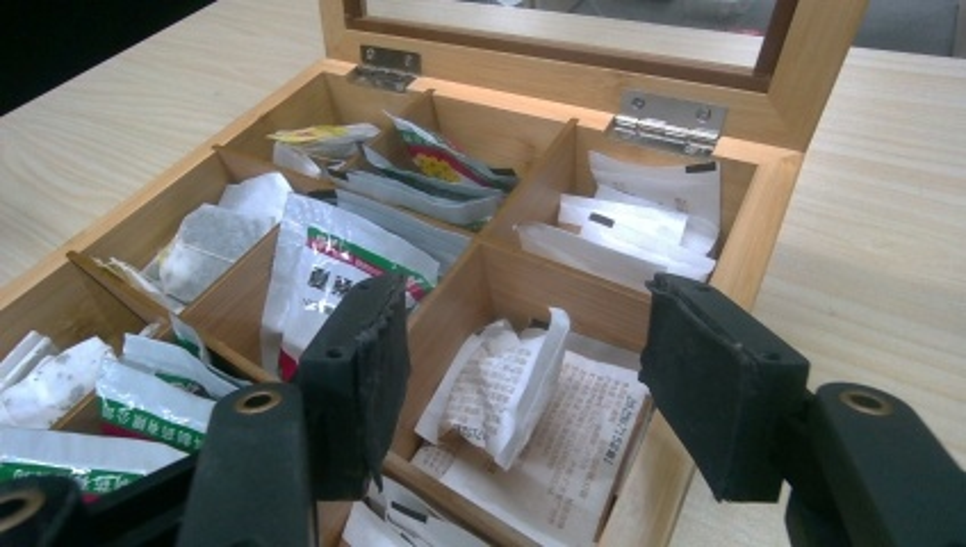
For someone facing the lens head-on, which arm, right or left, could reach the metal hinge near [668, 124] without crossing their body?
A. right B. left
B
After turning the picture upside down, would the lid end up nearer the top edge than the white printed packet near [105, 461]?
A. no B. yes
A
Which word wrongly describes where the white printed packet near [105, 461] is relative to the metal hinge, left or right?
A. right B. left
A
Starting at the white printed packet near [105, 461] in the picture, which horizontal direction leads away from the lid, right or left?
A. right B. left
B
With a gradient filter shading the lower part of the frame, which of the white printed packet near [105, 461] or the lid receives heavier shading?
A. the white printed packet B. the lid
A
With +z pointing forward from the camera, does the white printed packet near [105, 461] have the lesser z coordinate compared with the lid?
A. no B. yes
B
